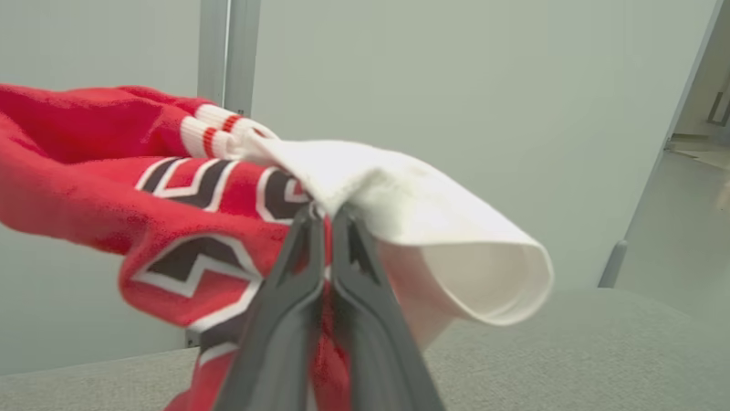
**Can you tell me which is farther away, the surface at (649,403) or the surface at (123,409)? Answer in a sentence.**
The surface at (649,403) is the farther one.

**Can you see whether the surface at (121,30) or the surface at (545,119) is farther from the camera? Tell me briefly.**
The surface at (545,119), I'd say.

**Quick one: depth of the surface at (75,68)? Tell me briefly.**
18.0 inches, roughly.

